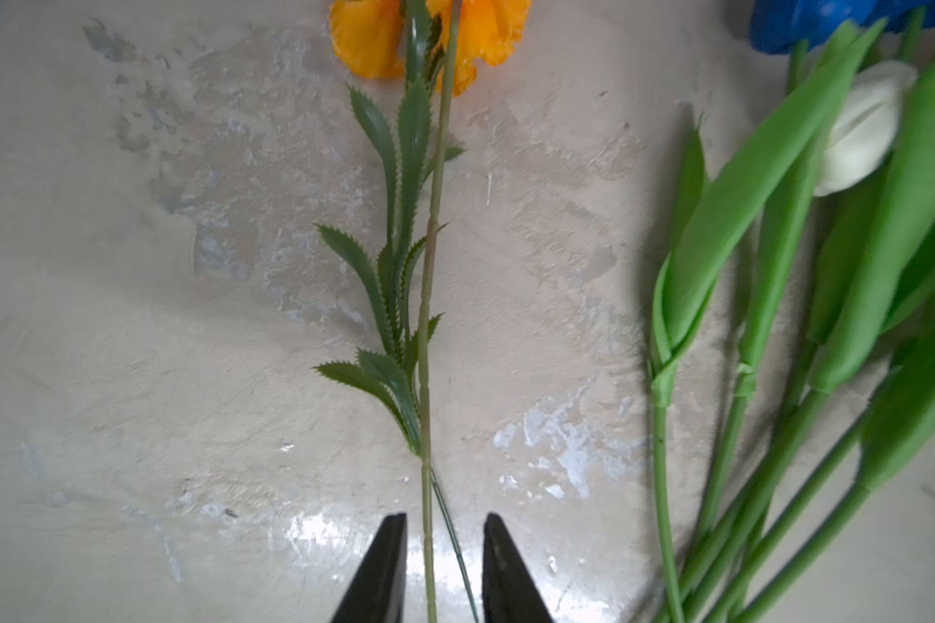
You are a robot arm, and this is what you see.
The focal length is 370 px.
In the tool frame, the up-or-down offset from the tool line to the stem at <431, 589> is 8.0 centimetres down.
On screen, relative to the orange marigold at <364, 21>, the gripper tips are lower.
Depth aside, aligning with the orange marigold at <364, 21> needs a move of 2.5 centimetres left and 11.7 centimetres up.
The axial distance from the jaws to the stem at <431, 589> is 3.4 centimetres.
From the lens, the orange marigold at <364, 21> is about 12.9 centimetres away.
